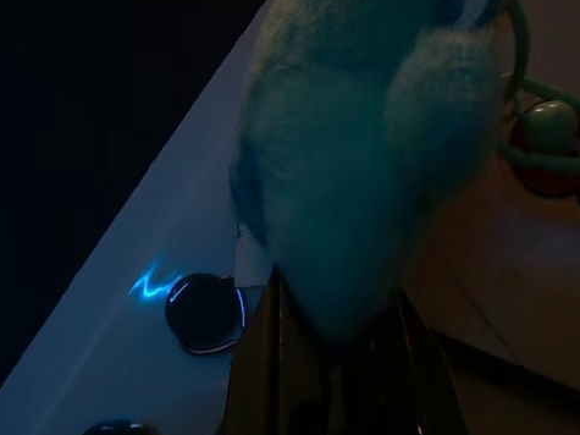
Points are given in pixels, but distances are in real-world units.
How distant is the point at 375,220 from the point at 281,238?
15mm

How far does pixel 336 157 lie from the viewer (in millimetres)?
72

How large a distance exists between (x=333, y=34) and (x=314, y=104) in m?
0.012

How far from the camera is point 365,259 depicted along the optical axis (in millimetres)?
70

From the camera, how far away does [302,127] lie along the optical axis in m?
0.076

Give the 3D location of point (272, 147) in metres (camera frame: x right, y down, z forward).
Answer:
(-0.003, -0.011, 0.078)

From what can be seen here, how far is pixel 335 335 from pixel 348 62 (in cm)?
4.3

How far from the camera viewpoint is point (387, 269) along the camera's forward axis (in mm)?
72

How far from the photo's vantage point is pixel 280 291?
0.076 m

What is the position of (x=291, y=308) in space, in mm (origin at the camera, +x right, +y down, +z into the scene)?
(0, 14, 75)

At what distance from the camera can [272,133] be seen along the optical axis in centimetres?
7.9

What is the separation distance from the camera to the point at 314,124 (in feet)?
0.248

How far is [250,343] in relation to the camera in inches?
2.80

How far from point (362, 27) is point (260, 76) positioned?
20 millimetres

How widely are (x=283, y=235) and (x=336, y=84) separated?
1.00 inches

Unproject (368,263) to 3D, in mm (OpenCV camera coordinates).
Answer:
(11, 6, 70)

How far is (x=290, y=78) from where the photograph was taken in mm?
80
